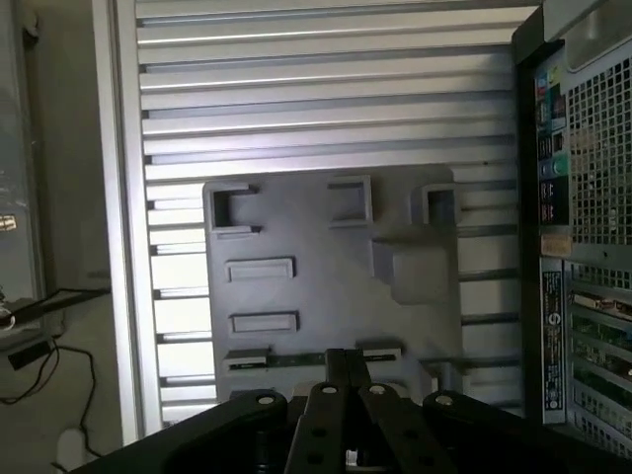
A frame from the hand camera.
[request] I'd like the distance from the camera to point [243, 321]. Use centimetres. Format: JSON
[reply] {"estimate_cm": 32.9}
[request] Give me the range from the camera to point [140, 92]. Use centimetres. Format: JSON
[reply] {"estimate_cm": 34.5}
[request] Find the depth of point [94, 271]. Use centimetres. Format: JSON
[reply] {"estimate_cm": 115.9}
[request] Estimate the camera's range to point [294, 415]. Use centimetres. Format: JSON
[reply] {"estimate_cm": 10.4}
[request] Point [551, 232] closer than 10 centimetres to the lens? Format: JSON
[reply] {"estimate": false}
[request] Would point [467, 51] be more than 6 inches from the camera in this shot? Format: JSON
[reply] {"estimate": true}
